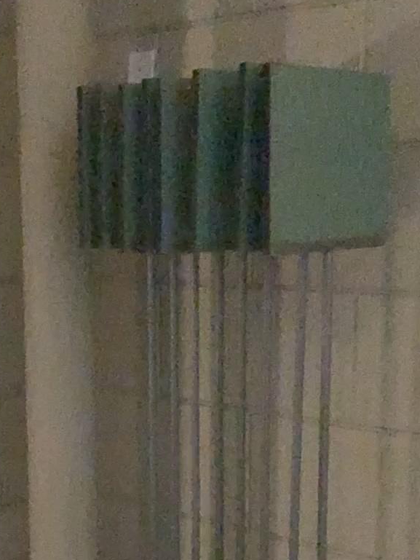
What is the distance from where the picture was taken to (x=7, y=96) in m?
3.66

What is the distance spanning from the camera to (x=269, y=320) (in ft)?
11.8

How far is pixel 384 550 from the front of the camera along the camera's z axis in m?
3.43

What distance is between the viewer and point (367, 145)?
289 centimetres

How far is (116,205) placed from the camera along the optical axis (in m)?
2.95

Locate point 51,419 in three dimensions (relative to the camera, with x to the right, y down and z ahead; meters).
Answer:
(-0.48, 0.42, 3.47)

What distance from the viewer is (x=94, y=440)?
380 centimetres

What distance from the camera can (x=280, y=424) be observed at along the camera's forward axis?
3613 mm

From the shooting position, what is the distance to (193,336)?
3.69 metres

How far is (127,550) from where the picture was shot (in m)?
3.71
